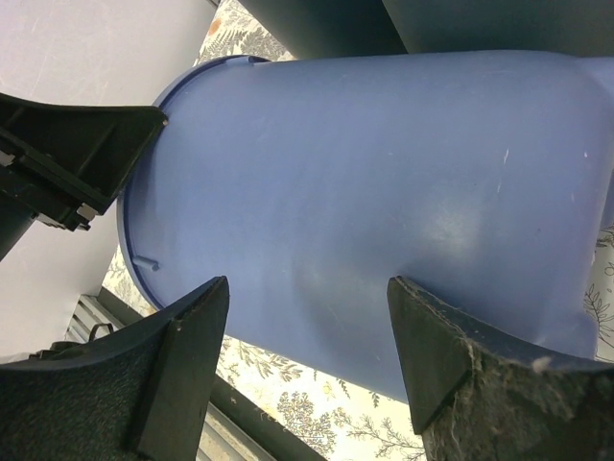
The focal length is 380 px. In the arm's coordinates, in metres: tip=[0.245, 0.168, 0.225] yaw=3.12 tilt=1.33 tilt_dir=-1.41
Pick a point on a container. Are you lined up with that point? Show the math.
Container: pixel (312, 181)
Going straight down, the gripper lands at: (344, 294)
Offset right in the picture ≈ -0.006 m
Offset up in the picture ≈ 0.053 m
Picture right, in the arm's axes = (cos(yaw), sin(yaw)) = (cos(3.12), sin(3.12)) = (-1.000, 0.022)
Picture up, in the arm's axes = (-sin(yaw), cos(yaw)) = (-0.022, -1.000)
Move = offset right × picture right + offset up × picture up = -0.006 × (-1.000, 0.022) + 0.053 × (-0.022, -1.000) = (0.005, -0.053) m
Target = tip + move = (0.245, 0.168) + (0.005, -0.053) = (0.250, 0.115) m
Length of the move = √(0.005² + (-0.053)²) = 0.053 m
Lined up (within 0.02 m)? 0.053 ≥ 0.02, so no
